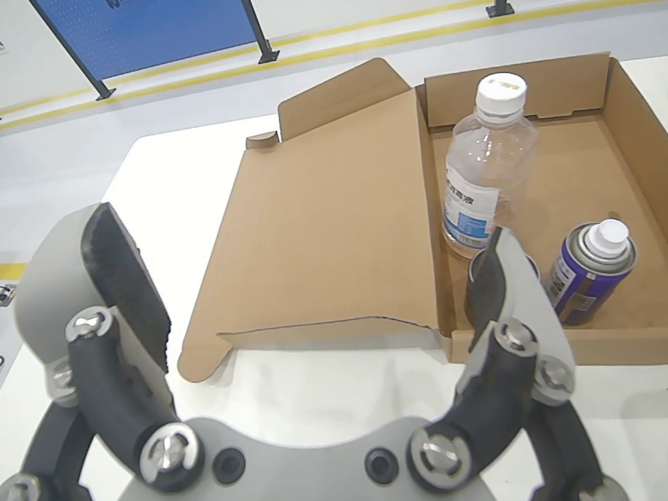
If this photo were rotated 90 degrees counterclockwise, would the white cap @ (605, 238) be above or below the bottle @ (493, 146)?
Above.

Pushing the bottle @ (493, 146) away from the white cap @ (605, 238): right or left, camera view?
Left.

